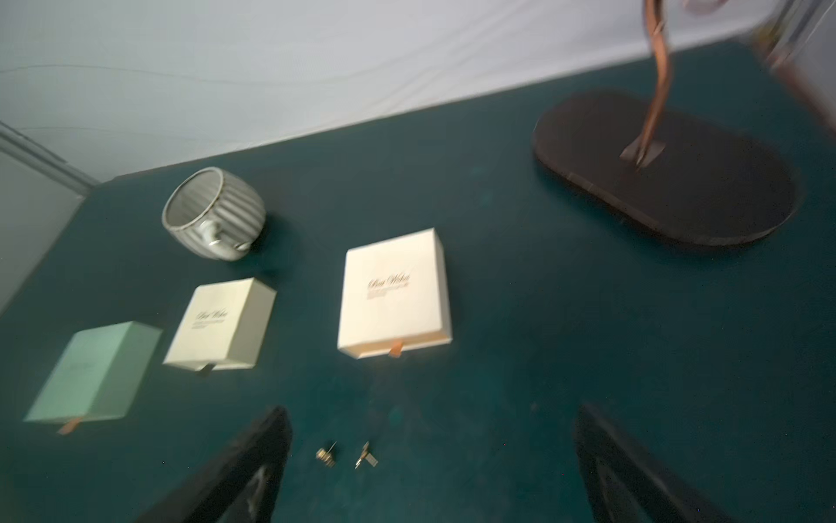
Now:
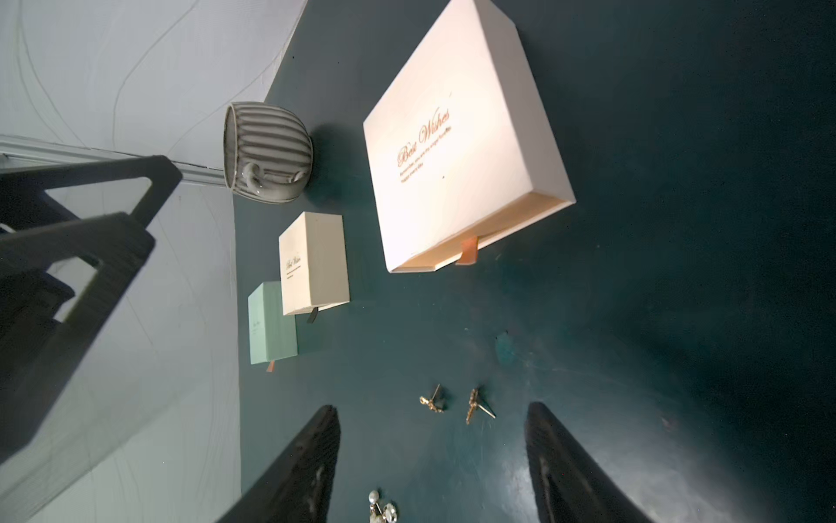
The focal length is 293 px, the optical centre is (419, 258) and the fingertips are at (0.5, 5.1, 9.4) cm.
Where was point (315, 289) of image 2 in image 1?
[233, 346]
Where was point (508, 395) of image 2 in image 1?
[389, 448]
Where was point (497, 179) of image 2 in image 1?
[424, 318]
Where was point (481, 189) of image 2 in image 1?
[414, 319]
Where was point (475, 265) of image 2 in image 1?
[396, 359]
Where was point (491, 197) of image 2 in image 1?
[418, 325]
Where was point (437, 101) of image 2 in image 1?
[404, 268]
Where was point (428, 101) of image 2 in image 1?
[398, 265]
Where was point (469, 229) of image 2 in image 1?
[401, 337]
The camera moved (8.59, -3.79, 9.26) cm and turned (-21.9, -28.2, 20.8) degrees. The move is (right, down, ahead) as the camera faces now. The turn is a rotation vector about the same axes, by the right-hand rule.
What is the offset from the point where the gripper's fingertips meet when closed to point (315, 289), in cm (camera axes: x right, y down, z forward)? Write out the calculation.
In image 1: (233, 346)
Lens distortion: small
Corrected for the turn = (233, 346) rotated by (21.9, 28.2, -20.8) degrees = (417, 253)
Shift in x = 417 − 315 = 102 px
Pixels from centre = 417 − 419 = -2 px
Depth = (focal length × move right − pixels from centre × move ahead) ÷ shift = (293 × 8.59 − (-2) × 9.26) ÷ 102 = (2516.87 − (-18.52)) ÷ 102 = 2535.39 ÷ 102 = 24.9 cm
Right of the camera ≈ -8.8 cm
Down from the camera ≈ 2.4 cm
Offset = (right, down, depth) − fingertips = (-8.8, 2.4, 24.9) − (0.5, 5.1, 9.4) = (-9.3, -2.7, 15.5) cm
Between the fingers? no
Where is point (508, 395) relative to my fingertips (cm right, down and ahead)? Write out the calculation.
In image 1: (389, 448)
Lens distortion: small, but non-square pixels can throw off triangulation
Estimated depth ≈ 14.8 cm
Right of the camera ≈ 4.5 cm
Down from the camera ≈ 6.5 cm
Offset = (right, down, depth) − fingertips = (4.5, 6.5, 14.8) − (0.5, 5.1, 9.4) = (4.0, 1.4, 5.4) cm
Between the fingers? no
